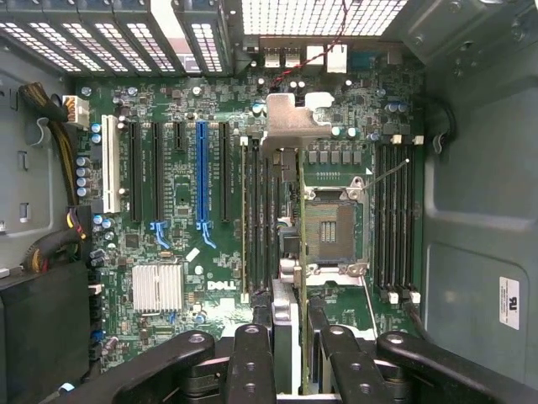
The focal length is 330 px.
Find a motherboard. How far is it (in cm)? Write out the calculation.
Position in the image: (197, 216)
Opposite edges: (93, 224), (422, 199)
Apparent span = sqrt((422 - 93)^2 + (224 - 199)^2) = 330 px
True span: about 30.5 cm
Depth = focal length * true span / apparent span = 330 * 30.5 / 330 = 30.5 cm
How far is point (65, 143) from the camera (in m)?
0.28
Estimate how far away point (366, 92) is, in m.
0.31
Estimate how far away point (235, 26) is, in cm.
24.8
